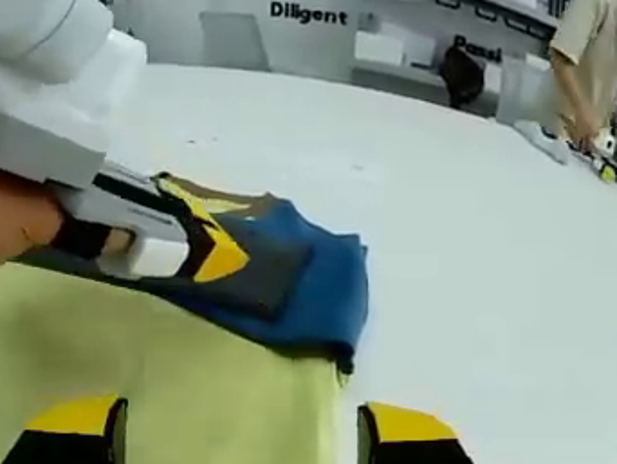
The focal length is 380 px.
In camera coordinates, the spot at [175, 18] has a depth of 212.6 centimeters.
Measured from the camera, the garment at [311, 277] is 27.6 centimeters away.
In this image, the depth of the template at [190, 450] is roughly 16.7 centimeters.
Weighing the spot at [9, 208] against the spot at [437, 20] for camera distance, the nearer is the spot at [9, 208].
